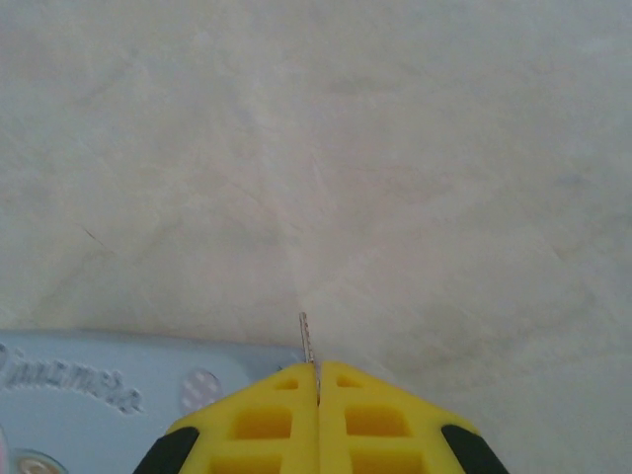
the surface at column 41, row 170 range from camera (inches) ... 11.0
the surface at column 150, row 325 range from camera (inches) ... 8.9
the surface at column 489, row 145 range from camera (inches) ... 7.5
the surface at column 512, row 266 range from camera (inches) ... 6.9
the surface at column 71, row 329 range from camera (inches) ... 9.5
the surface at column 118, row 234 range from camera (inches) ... 9.7
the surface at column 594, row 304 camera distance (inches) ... 6.4
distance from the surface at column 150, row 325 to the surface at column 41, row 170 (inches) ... 6.0
